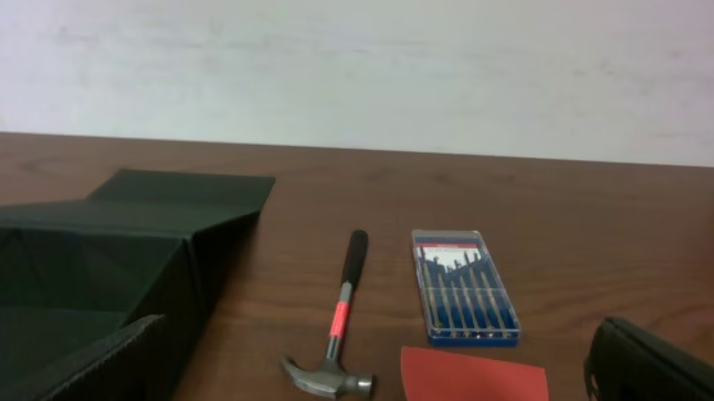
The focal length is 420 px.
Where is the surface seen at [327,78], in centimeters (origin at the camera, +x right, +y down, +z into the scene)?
(-4.0, -16.8, 57.3)

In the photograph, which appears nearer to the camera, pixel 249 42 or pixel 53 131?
pixel 249 42

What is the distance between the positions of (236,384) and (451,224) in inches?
10.67

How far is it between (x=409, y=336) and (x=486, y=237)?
0.543 ft

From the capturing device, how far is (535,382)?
0.267 m

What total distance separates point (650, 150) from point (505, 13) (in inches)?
12.14

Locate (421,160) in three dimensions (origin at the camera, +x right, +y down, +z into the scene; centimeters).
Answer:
(9.2, -5.7, 59.3)

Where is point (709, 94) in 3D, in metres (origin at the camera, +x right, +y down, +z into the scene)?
(0.492, -0.148, 0.560)

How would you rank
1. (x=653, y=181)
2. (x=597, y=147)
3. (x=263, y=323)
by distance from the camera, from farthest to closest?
(x=597, y=147) > (x=653, y=181) > (x=263, y=323)

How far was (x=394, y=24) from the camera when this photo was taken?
536 millimetres

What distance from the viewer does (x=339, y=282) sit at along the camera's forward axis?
367 mm

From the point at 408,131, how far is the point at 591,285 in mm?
326

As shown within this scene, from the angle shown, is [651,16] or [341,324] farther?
[651,16]

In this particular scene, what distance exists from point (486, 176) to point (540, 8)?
22.3 cm

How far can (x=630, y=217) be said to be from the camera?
0.478m

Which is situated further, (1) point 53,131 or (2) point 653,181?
(1) point 53,131

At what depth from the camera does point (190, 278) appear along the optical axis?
290 mm

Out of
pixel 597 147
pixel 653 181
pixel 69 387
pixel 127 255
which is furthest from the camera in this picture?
pixel 597 147

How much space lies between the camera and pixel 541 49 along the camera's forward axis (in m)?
0.542

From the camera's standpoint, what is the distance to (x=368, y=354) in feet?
0.987

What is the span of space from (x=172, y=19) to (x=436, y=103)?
36.8cm

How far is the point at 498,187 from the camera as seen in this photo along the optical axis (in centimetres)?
53.1

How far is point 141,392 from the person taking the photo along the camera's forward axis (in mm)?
78
